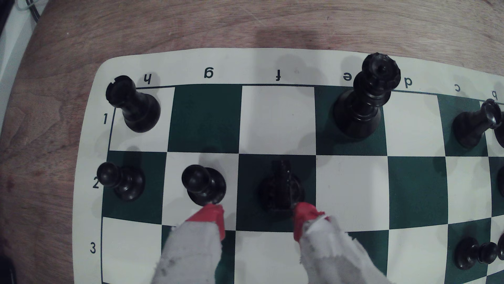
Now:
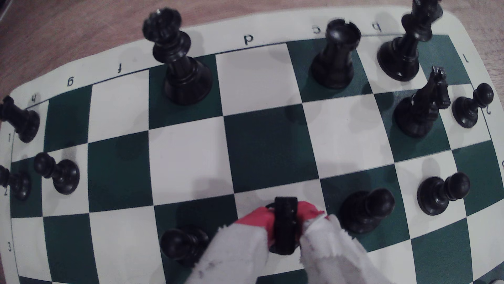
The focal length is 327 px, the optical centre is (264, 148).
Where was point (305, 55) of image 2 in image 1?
[449, 111]
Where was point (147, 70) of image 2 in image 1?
[312, 87]
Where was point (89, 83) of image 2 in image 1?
[237, 82]
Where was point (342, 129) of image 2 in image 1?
[466, 184]
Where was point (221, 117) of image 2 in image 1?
[385, 157]
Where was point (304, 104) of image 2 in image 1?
[446, 158]
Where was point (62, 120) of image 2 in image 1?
[199, 117]
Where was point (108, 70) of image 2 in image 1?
[262, 73]
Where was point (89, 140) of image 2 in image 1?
[240, 150]
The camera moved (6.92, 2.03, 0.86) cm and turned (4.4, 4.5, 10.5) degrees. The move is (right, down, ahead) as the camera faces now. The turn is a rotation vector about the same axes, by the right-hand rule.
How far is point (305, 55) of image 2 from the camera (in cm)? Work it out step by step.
Match in image 1: (449, 111)
Lens distortion: too large to triangulate
Estimated depth: about 15.9 cm
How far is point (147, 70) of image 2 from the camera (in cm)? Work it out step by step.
Match in image 1: (312, 87)
Lens distortion: too large to triangulate
Estimated depth: about 15.8 cm
